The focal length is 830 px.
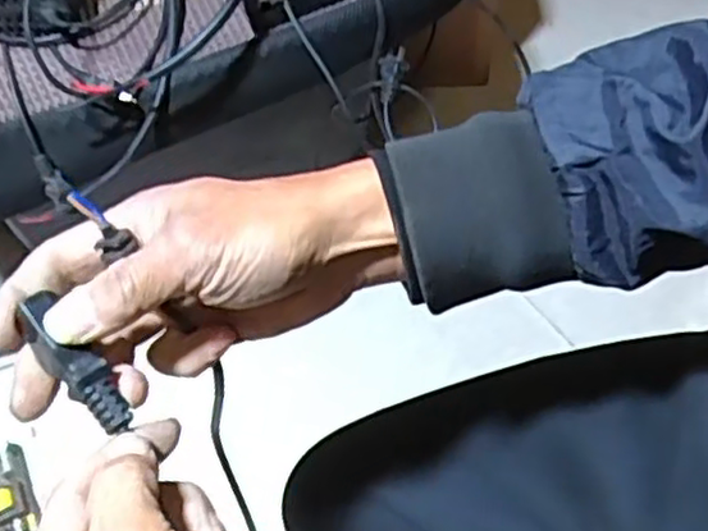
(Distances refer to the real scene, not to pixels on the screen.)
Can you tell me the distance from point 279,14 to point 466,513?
43.2cm

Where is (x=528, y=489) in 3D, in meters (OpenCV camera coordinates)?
(0.111, 0.141, 0.534)

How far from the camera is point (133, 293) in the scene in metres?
0.340

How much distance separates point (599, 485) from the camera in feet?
1.658

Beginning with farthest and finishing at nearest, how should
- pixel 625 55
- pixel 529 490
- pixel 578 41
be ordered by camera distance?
pixel 578 41
pixel 529 490
pixel 625 55

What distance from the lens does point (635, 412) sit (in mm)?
502

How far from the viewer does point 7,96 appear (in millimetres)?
719

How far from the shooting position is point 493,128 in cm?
36.4

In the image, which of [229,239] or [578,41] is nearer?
[229,239]

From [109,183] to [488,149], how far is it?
45.0 centimetres

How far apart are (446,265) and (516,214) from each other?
0.038 m

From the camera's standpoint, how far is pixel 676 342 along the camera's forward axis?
54.5 cm

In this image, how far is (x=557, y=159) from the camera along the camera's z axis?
0.344 meters

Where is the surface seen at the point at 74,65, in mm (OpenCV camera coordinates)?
(-238, -172, 715)

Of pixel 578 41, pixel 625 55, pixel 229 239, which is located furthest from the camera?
pixel 578 41

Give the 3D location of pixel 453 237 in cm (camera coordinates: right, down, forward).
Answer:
(4.4, -1.3, 35.9)

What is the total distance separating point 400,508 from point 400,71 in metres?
0.396

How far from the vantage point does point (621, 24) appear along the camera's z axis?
1297mm

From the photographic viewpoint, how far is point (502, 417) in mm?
554

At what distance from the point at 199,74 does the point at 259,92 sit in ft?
0.188

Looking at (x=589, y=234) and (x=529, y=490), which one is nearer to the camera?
(x=589, y=234)

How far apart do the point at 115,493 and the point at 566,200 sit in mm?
210

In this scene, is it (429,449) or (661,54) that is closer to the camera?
(661,54)
